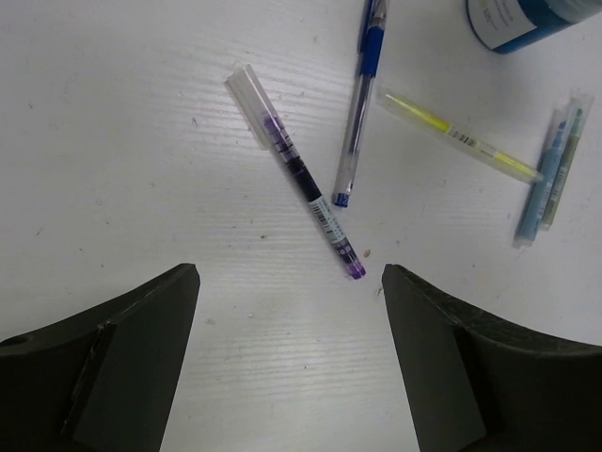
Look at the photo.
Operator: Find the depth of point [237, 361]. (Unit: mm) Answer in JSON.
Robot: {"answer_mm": 212}
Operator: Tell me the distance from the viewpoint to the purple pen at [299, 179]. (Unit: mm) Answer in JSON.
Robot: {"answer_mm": 213}
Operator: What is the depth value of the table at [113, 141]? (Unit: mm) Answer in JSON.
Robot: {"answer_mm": 183}
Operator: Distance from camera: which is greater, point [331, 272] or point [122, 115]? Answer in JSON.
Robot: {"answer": "point [331, 272]"}
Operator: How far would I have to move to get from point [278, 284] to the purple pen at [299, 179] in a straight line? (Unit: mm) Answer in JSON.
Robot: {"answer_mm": 63}
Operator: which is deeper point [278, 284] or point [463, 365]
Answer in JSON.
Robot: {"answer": "point [278, 284]"}
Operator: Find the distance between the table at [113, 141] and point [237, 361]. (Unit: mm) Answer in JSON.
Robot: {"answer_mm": 135}
